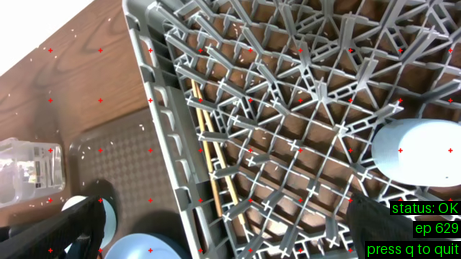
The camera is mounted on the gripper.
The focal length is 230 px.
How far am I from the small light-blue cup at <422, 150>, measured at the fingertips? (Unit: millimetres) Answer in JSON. {"answer_mm": 198}
